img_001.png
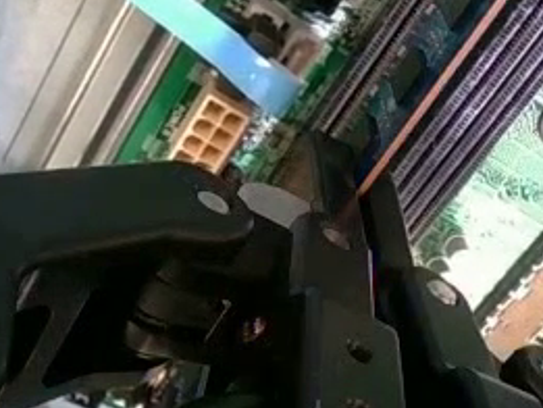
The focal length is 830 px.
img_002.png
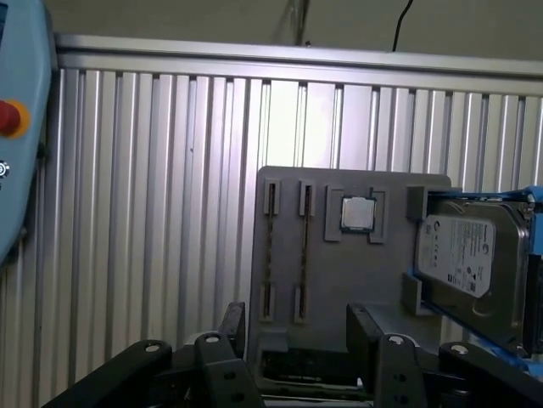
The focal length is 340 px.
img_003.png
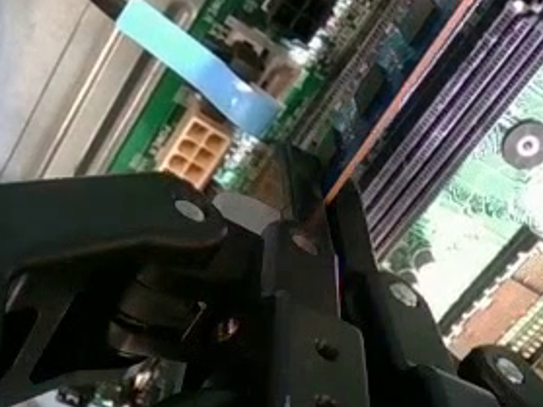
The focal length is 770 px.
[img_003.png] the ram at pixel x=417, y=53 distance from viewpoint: 161 mm
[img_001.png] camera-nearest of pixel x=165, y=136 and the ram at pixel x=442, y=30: the ram at pixel x=442, y=30
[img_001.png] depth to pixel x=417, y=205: 181 mm
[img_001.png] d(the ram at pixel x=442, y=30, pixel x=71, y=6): 80 mm
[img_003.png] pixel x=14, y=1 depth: 175 mm
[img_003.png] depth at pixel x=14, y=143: 191 mm
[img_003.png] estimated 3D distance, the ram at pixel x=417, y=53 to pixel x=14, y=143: 100 mm
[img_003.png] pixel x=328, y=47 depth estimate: 164 mm
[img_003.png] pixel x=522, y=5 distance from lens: 158 mm
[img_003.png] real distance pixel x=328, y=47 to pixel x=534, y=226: 71 mm
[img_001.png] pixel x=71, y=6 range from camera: 180 mm
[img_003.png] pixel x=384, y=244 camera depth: 184 mm
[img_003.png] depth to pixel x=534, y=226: 190 mm
